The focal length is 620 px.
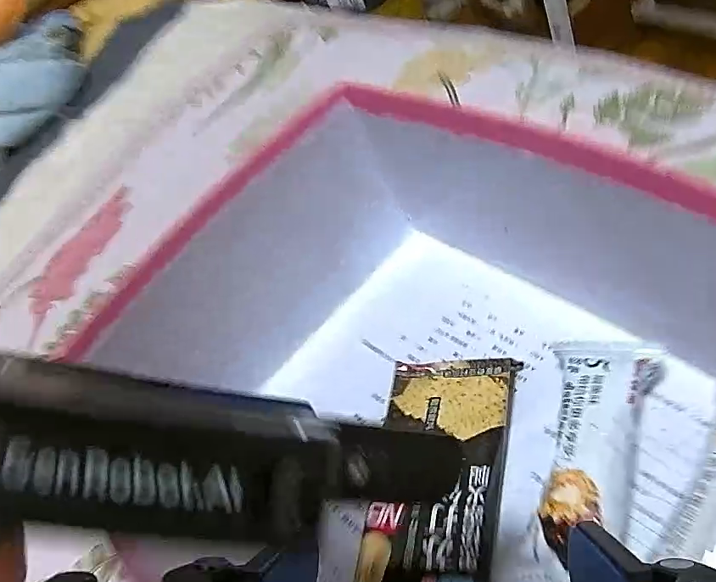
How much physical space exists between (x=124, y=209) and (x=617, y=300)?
0.454m

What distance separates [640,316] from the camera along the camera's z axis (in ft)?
0.842

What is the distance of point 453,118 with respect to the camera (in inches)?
10.17

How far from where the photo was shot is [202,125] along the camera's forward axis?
0.601m

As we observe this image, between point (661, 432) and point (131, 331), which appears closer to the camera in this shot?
point (661, 432)

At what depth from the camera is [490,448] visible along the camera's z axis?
10.09 inches

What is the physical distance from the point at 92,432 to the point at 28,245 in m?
0.635

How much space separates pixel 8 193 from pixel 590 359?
0.759 meters

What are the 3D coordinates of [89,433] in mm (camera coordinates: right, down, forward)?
(-39, 19, 84)

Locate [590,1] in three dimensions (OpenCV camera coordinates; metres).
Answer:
(0.378, -0.518, 0.964)

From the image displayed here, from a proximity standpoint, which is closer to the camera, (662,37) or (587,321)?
(587,321)

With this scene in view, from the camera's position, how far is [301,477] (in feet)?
0.337

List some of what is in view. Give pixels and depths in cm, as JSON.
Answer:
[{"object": "open pink-rimmed box", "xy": [662, 189], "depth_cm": 19.2}, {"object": "black cracker packet", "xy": [455, 549], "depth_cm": 23.4}, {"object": "floral cloth", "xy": [178, 147], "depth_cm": 59.3}]

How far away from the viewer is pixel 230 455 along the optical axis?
0.094 metres

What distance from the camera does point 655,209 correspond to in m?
0.201

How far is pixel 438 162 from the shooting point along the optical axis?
0.296m

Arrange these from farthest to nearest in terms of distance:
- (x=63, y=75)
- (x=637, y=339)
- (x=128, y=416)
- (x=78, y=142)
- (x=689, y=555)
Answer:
(x=63, y=75) → (x=78, y=142) → (x=637, y=339) → (x=689, y=555) → (x=128, y=416)

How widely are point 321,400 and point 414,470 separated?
0.194 meters
